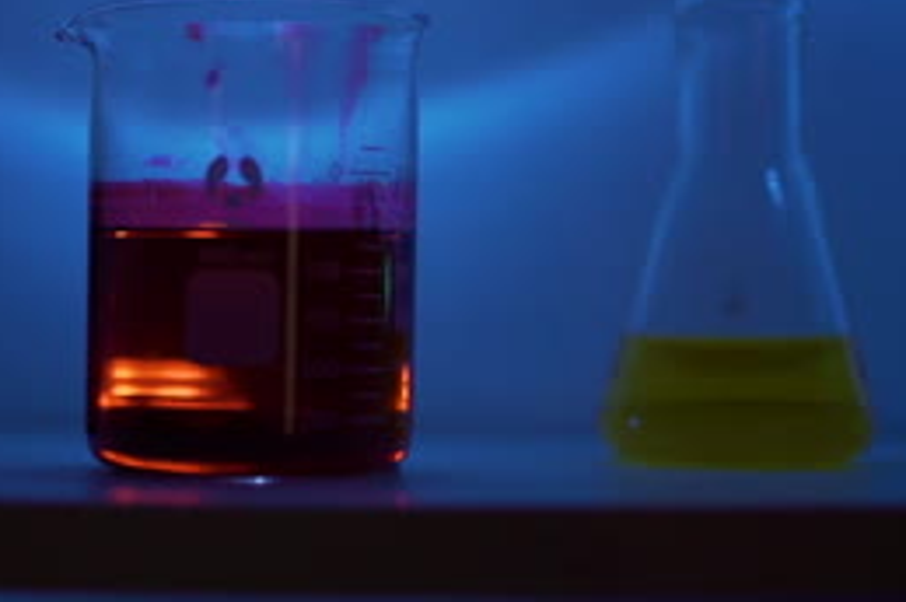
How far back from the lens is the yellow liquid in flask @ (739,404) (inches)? 23.7 in.
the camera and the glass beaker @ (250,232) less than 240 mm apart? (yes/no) No.
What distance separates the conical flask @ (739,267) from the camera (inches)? Looks like 24.7 in.
